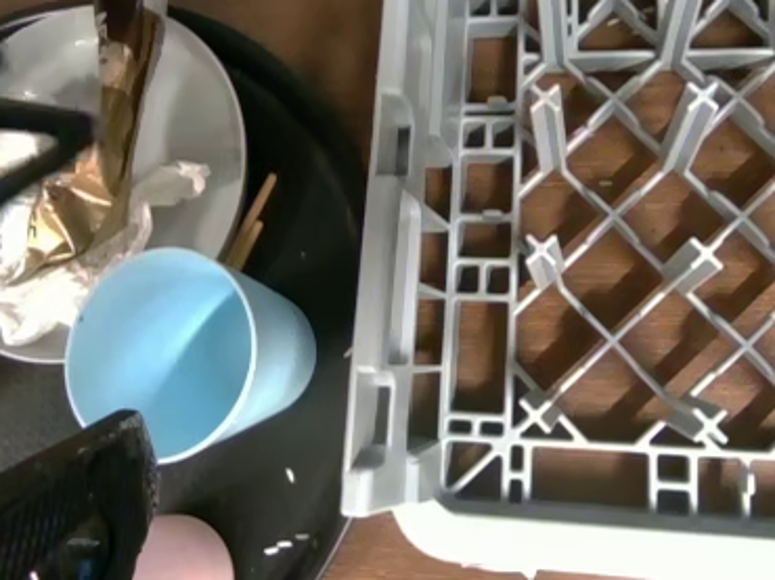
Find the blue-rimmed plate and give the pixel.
I can't spot any blue-rimmed plate.
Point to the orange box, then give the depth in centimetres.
I don't see an orange box.
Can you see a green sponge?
no
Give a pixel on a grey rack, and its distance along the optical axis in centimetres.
[750, 141], 31.3 centimeters
